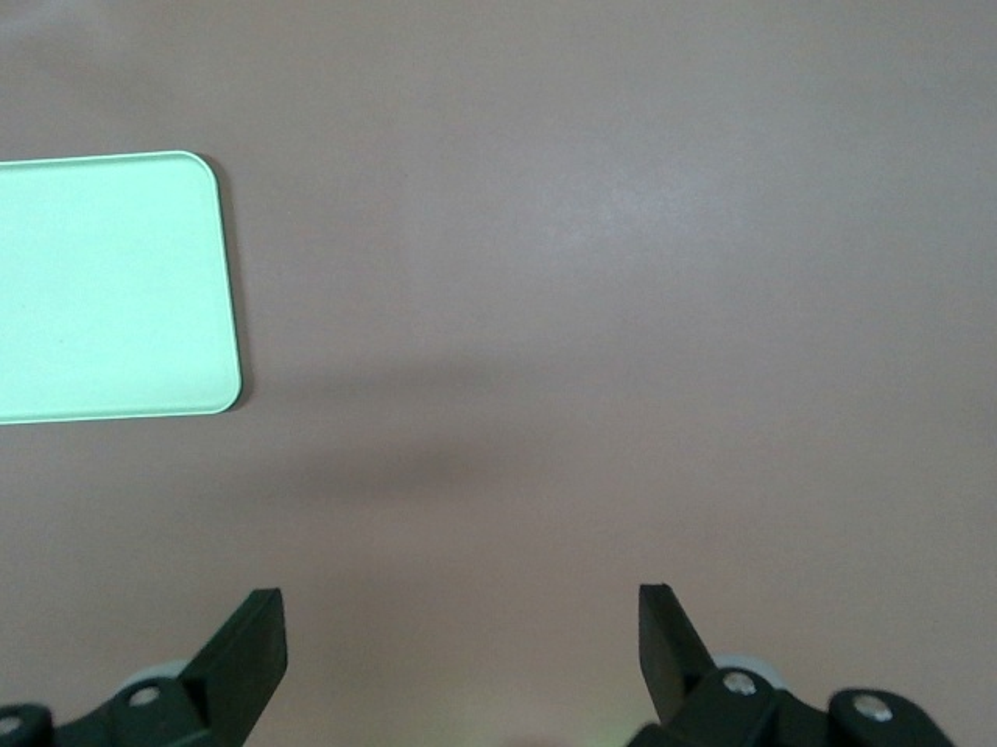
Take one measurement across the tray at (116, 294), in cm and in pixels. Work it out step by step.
Real span ≈ 26.8 cm
Edge pixels: (108, 156), (121, 417)
Apparent span = √((121 - 108)² + (417 - 156)²) = 261 px
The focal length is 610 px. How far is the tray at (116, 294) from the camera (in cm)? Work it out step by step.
Distance = focal length × real span / apparent span = 610 × 26.8 / 261 = 62.6 cm
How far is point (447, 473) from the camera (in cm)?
64.0
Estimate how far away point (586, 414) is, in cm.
62.5
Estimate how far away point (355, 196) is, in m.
0.60
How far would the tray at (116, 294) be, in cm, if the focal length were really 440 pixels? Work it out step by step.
Distance = focal length × real span / apparent span = 440 × 26.8 / 261 = 45.2 cm
